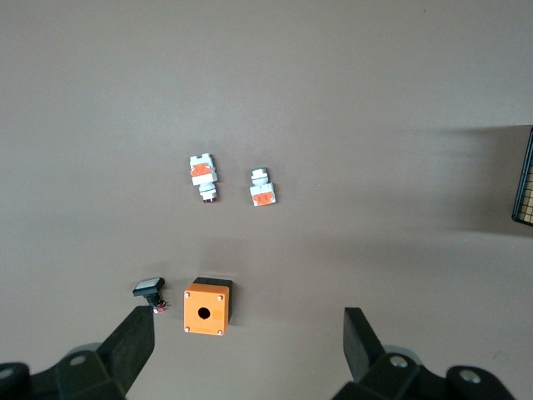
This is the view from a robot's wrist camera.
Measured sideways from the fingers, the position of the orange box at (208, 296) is 3.7 inches to the left.
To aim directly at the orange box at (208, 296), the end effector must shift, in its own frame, down.
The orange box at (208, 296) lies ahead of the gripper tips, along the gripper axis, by 14.7 inches.
